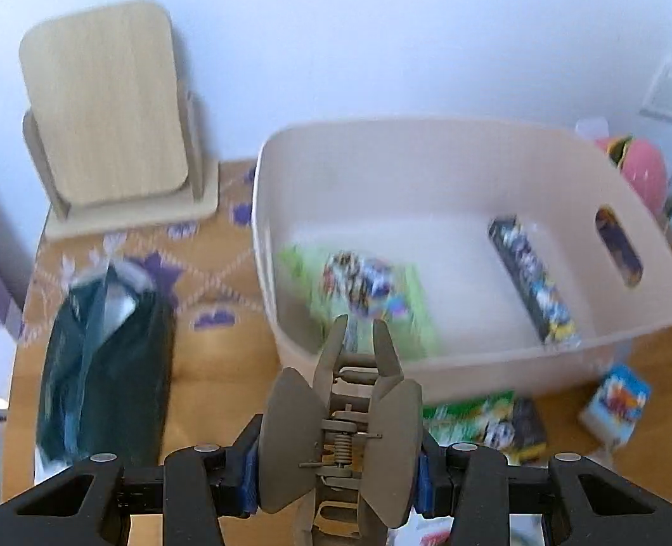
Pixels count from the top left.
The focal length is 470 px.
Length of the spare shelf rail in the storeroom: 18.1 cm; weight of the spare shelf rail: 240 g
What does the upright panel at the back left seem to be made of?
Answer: Light-coloured wood
Which is at less depth: the spot at pixel (286,474) or the spot at pixel (608,420)?
Answer: spot at pixel (286,474)
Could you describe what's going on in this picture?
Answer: A gripper with two rounded, beige-grey jaws reaches toward a pale, open bin that holds a light green packet and a dark, patterned bar-shaped packet. More small colourful packages lie in front of the bin, and a dark green bag sits to the left. Behind the bag, a light wooden panel stands upright in a holder against a pale wall.
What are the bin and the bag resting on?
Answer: A brown wooden tabletop with purple floral decoration
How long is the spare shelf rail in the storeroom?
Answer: The spare shelf rail is 18.1 cm long.
